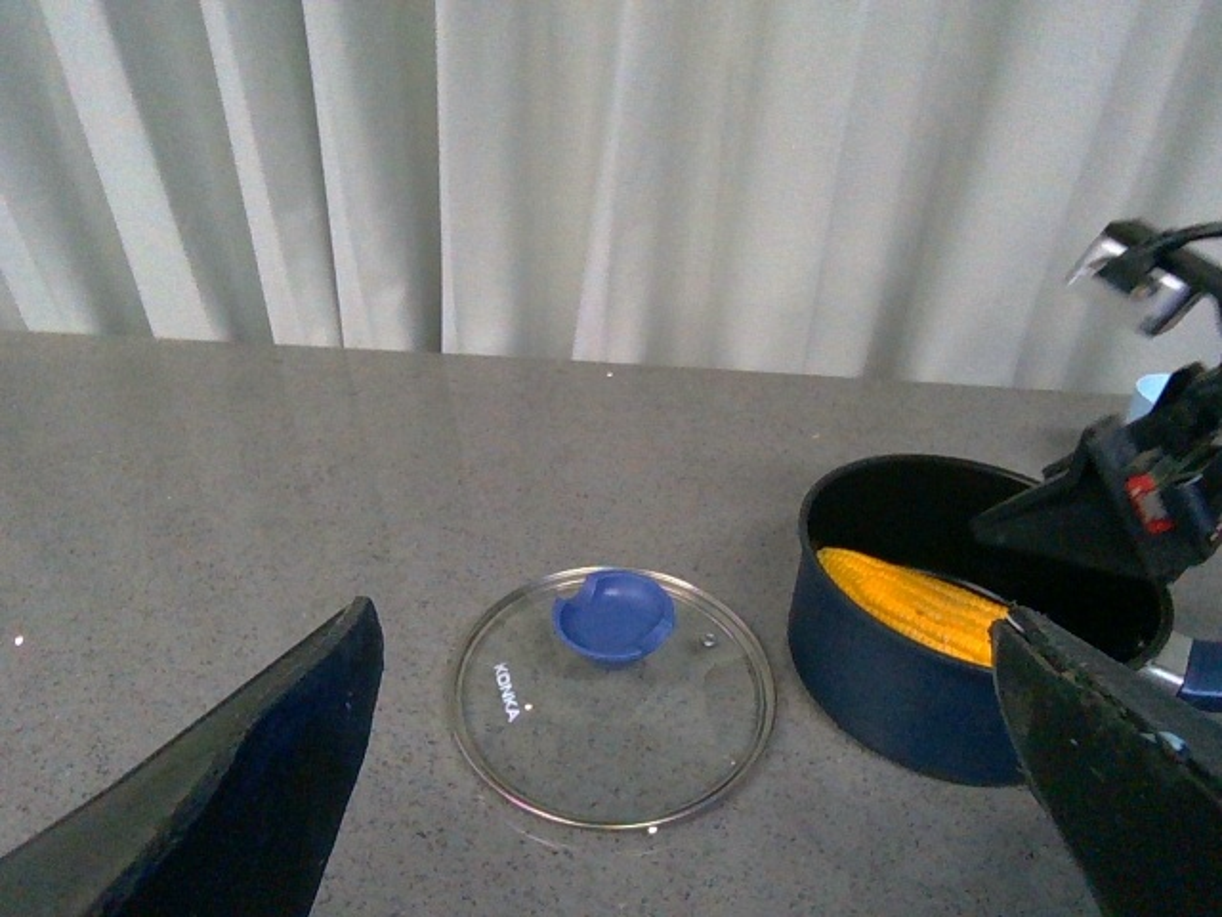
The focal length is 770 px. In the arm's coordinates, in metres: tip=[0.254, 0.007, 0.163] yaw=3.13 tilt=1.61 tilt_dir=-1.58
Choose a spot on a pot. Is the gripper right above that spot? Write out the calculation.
Pot: pixel (898, 698)
Spot straight below the gripper: below the picture
Gap right in the picture: about 0.128 m
Gap up in the picture: about 0.175 m
Picture right, in the arm's axes = (cos(yaw), sin(yaw)) = (cos(3.13), sin(3.13)) = (-1.000, 0.012)
Picture up, in the arm's axes = (-sin(yaw), cos(yaw)) = (-0.012, -1.000)
Move = gap right * picture right + gap up * picture up = 0.128 * (-1.000, 0.012) + 0.175 * (-0.012, -1.000) = (-0.130, -0.173) m
Goal = tip + move = (0.254, 0.007) + (-0.130, -0.173) = (0.124, -0.166) m
Length of the move = sqrt((-0.130)^2 + (-0.173)^2) = 0.216 m
Lined up (within 0.02 m)? 0.216 >= 0.02, so no
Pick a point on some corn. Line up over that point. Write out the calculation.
Corn: pixel (915, 598)
Spot straight below the gripper: below the picture
Gap right in the picture: about 0.154 m
Gap up in the picture: about 0.233 m
Picture right, in the arm's axes = (cos(yaw), sin(yaw)) = (cos(3.13), sin(3.13)) = (-1.000, 0.012)
Picture up, in the arm's axes = (-sin(yaw), cos(yaw)) = (-0.012, -1.000)
Move = gap right * picture right + gap up * picture up = 0.154 * (-1.000, 0.012) + 0.233 * (-0.012, -1.000) = (-0.157, -0.231) m
Goal = tip + move = (0.254, 0.007) + (-0.157, -0.231) = (0.097, -0.224) m
Length of the move = sqrt((-0.157)^2 + (-0.231)^2) = 0.279 m
Already lined up (within 0.02 m)? 0.279 >= 0.02, so no
